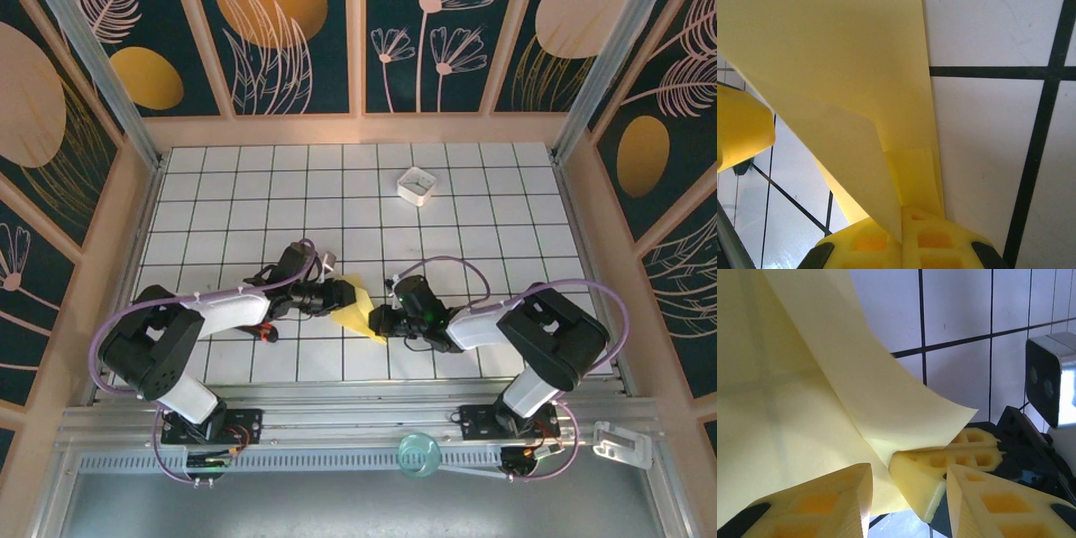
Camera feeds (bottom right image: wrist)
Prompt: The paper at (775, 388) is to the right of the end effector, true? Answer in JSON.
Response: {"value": false}

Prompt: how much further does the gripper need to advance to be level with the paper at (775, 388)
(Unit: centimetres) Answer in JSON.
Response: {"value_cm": 2.5}

